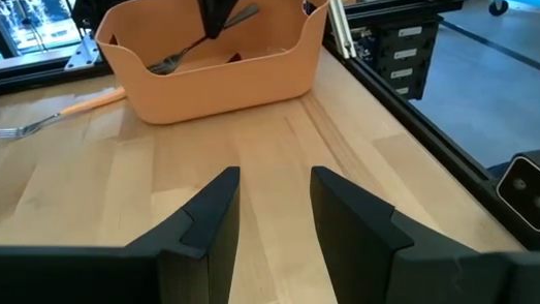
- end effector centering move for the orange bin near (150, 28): 149 mm left and 17 mm up
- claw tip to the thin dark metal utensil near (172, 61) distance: 444 mm
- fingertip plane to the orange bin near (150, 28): 410 mm
